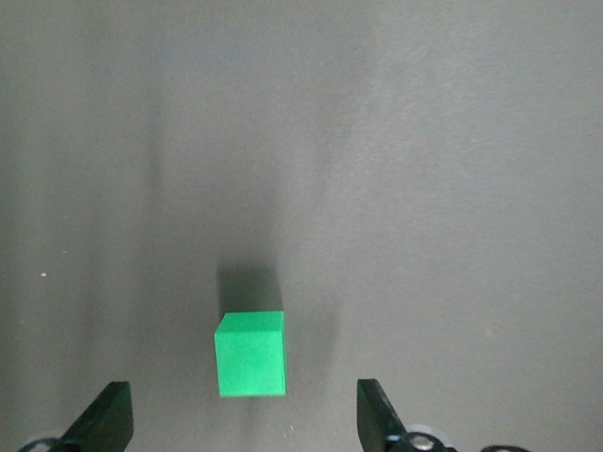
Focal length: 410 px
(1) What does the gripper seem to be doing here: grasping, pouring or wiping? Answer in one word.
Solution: Grasping
(2) how much to move the arm left or right and up or down so it lines up with the green cube at pixel (251, 353)
Solution: 0 centimeters to the right, 1 centimeter up.
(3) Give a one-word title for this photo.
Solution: Block
(4) After going 2 centimeters forward, am I still short of the green cube at pixel (251, 353)?
Solution: Yes.
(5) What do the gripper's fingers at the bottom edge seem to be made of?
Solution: They look like black plastic or metal, with metal screws or bolts.
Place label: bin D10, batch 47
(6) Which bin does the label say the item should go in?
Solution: The label says it should go in bin D10.
